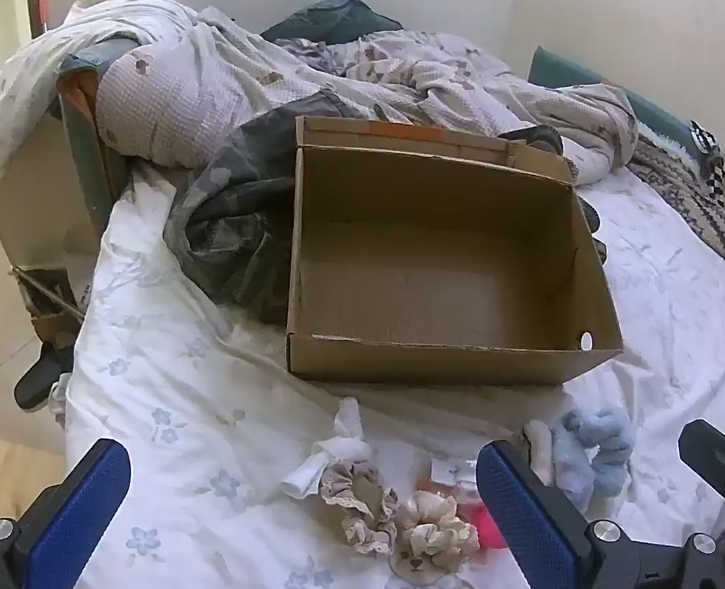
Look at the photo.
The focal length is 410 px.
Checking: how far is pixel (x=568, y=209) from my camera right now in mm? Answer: 389
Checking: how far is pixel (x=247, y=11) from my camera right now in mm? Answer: 1343
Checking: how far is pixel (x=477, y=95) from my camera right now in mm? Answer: 628
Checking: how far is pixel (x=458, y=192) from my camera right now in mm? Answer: 399
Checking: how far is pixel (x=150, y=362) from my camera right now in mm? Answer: 318
